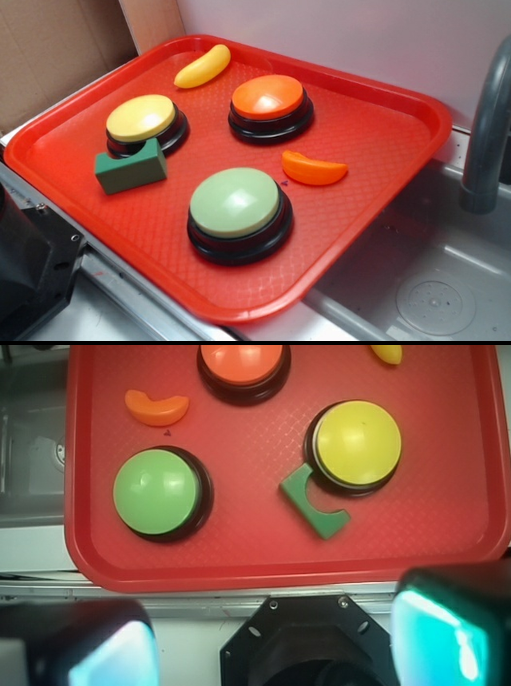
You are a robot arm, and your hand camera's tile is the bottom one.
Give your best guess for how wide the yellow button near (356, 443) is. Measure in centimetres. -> 7cm.
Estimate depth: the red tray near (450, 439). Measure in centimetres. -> 31cm.
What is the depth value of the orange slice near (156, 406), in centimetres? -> 29cm.
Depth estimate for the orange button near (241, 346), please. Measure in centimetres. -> 27cm.
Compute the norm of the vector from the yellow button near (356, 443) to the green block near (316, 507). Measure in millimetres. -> 68mm.
